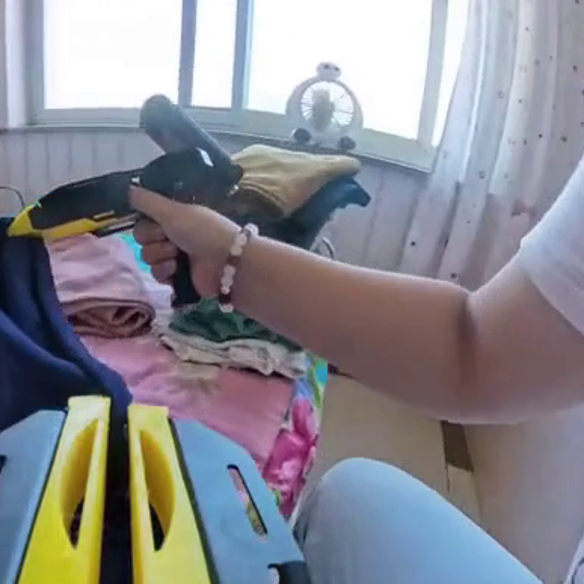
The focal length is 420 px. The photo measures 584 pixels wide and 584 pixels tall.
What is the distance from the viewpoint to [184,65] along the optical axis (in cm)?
179.1

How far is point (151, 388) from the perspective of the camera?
1.974 ft

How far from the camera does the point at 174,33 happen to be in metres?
1.755

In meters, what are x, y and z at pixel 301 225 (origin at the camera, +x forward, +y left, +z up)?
(0.679, -0.016, 0.102)

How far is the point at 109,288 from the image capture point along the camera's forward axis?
0.755 m

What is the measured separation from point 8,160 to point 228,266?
205.3cm

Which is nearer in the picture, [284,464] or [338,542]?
[338,542]

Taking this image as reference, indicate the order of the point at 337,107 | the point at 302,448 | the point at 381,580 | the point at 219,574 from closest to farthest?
the point at 219,574 < the point at 381,580 < the point at 302,448 < the point at 337,107

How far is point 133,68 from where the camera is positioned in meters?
1.823

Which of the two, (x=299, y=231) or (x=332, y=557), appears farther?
(x=299, y=231)

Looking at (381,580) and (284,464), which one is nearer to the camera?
(381,580)

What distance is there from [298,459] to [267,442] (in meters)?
0.053

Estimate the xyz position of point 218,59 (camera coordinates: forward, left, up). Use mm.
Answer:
(1789, 247, 1041)

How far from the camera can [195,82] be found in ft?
6.010

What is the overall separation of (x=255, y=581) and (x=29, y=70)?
2.440 m

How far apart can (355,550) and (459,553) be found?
0.365 feet

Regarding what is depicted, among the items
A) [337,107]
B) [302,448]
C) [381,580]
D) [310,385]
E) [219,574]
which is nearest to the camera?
[219,574]

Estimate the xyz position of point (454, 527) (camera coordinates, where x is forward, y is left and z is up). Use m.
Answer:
(0.398, -0.187, -0.224)

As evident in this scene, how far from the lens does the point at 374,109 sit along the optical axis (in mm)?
1677

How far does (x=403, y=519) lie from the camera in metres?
0.414

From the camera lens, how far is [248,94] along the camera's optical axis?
1.811 metres

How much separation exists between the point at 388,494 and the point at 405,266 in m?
1.339

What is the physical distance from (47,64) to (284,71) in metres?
1.158
